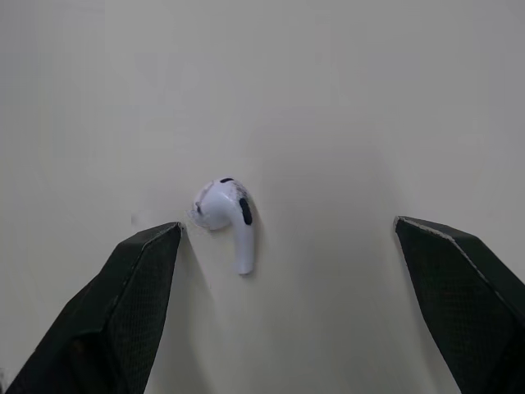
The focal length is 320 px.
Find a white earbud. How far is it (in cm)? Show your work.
Position in the image: (221, 204)
Edge pixels: (203, 187), (253, 244)
Apparent size = sqrt((253 - 203)**2 + (244 - 187)**2) = 76 px
Actual size ~ 2.6 cm
Depth = focal length * actual size / apparent size = 320 * 2.6 / 76 = 10.9 cm
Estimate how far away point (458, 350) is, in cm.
7.0
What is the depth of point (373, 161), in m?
0.12
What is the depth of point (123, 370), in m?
0.06
